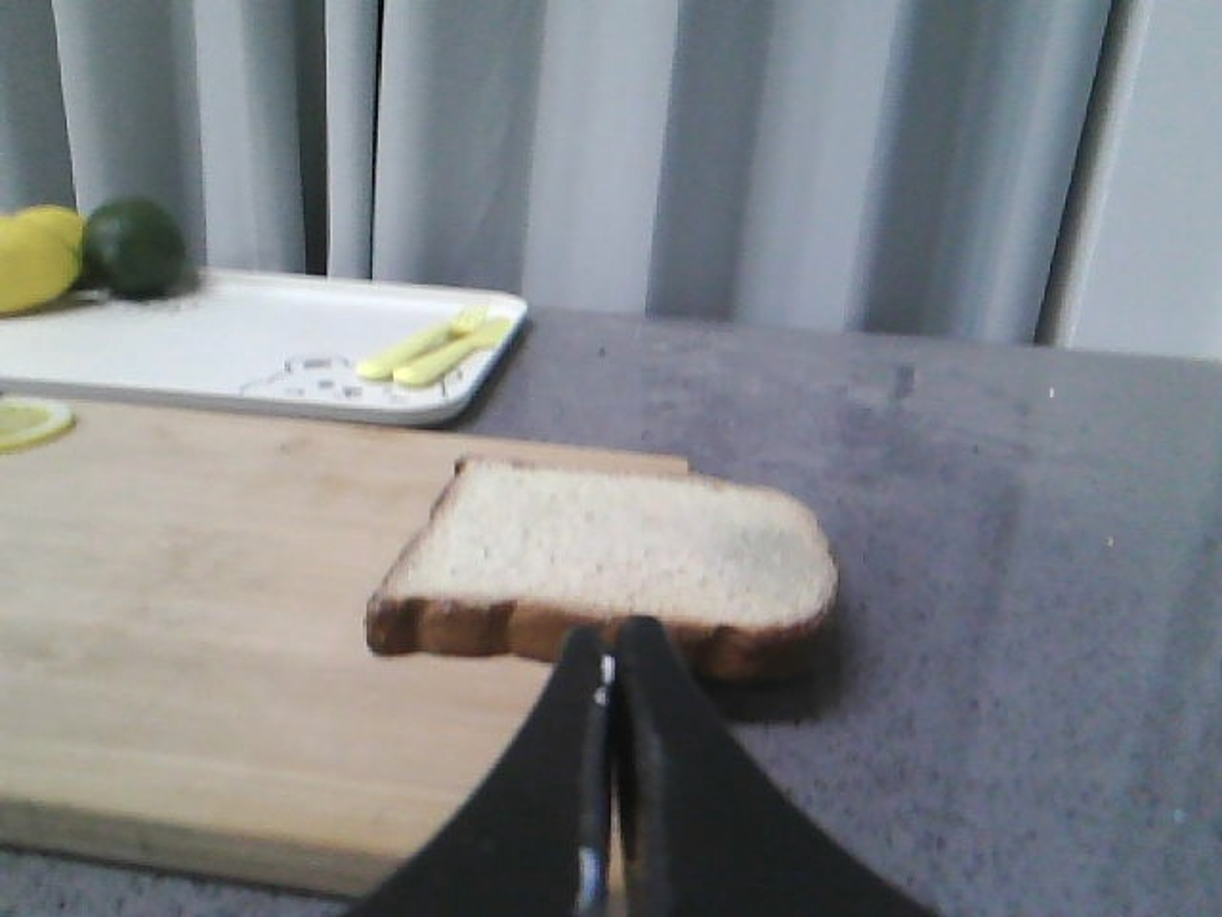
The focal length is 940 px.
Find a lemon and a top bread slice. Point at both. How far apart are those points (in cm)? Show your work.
Lemon: pixel (41, 266), depth ≈ 61.1 cm
Top bread slice: pixel (527, 553), depth ≈ 30.1 cm
Offset in the image plane ≈ 36.9 cm
Depth offset = 61.1 − 30.1 = 31.0 cm
Distance = √(offset in the image plane² + depth offset²) = √(36.9² + 31.0²) = 48.2 cm
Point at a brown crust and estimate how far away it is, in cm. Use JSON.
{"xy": [443, 625], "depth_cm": 27.1}
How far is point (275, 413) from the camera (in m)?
0.483
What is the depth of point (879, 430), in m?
0.524
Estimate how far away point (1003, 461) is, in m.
0.489
